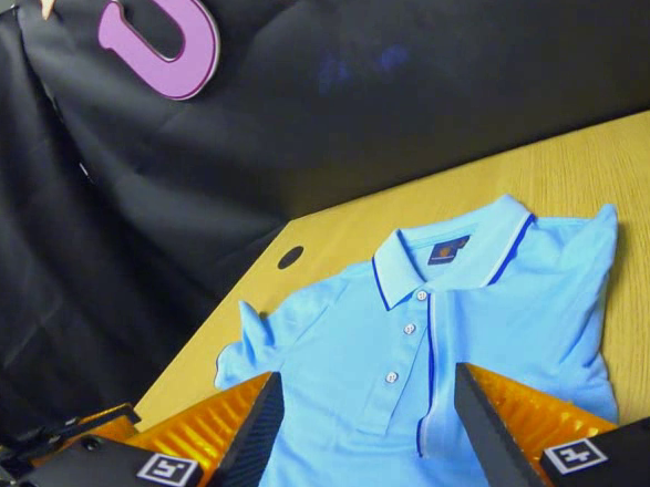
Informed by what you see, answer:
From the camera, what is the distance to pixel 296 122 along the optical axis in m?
0.487

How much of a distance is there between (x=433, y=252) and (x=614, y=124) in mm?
284

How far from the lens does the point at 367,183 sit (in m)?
0.534

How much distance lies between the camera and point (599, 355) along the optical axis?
0.485 ft

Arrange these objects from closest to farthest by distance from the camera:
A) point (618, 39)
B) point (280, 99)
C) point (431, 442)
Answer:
point (431, 442)
point (618, 39)
point (280, 99)

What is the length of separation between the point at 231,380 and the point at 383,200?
0.348 meters

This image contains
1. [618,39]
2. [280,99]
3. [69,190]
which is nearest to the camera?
[618,39]

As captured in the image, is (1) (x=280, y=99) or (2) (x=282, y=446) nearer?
(2) (x=282, y=446)

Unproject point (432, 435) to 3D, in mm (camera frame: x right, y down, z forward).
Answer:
(60, 132, 177)

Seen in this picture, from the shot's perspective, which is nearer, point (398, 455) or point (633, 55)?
point (398, 455)

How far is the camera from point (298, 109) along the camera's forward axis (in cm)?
46.8

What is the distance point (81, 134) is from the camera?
2.294 feet

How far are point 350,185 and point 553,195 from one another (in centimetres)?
32.0

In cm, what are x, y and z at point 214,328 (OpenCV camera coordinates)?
(-17.3, 14.9, 51.8)

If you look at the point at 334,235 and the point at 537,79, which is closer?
the point at 537,79

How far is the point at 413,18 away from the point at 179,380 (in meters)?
0.601

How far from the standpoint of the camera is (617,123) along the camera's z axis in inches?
11.22

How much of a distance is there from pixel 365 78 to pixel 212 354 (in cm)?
45.6

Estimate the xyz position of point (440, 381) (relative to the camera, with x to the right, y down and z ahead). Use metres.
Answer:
(0.073, 0.104, 0.209)

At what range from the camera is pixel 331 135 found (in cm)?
48.5

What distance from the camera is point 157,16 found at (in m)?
0.400

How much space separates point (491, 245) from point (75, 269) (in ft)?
2.883

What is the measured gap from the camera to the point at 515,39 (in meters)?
0.277
